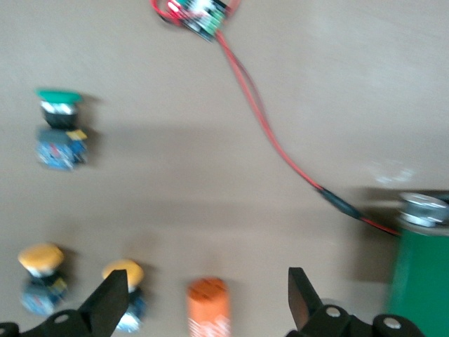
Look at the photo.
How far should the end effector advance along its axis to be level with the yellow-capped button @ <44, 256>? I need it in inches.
The forward distance from the fingertips along the gripper's axis to the yellow-capped button @ <44, 256> is 5.8 in.
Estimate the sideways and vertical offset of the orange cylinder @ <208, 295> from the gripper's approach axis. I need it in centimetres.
To center the orange cylinder @ <208, 295> on the tool axis, the gripper moves 1.1 cm left and 8.8 cm down.
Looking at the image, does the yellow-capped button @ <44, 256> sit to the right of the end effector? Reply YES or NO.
NO.
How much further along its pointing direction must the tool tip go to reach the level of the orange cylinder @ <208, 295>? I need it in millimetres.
The forward distance from the fingertips along the gripper's axis to the orange cylinder @ <208, 295> is 132 mm.
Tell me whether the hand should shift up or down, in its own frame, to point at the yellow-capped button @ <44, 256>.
In the gripper's frame, the vertical direction toward the yellow-capped button @ <44, 256> is down.
